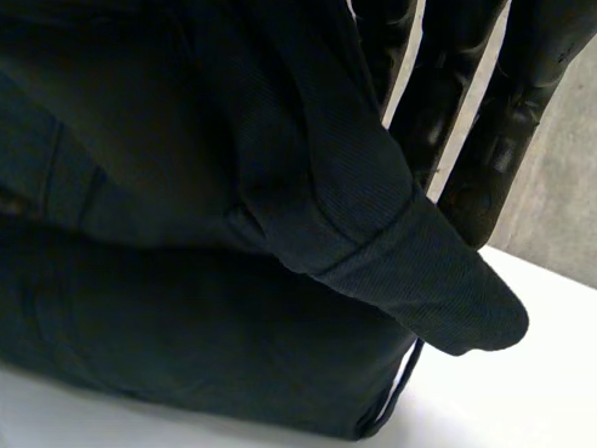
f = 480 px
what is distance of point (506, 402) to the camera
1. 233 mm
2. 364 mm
1.

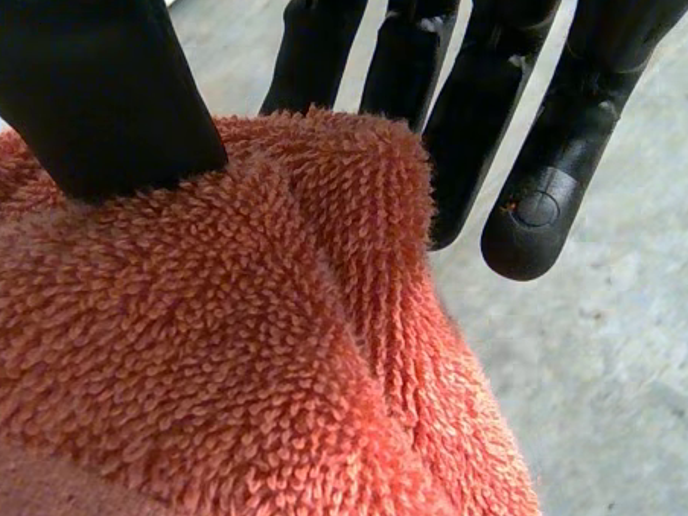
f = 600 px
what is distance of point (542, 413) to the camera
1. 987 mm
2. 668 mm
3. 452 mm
2.

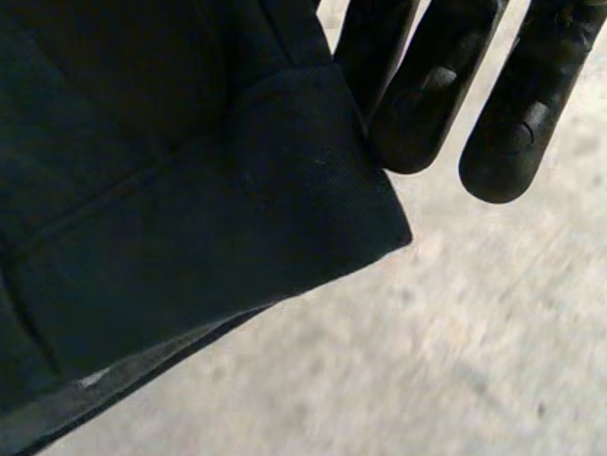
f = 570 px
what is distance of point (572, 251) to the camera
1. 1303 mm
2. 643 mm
2.

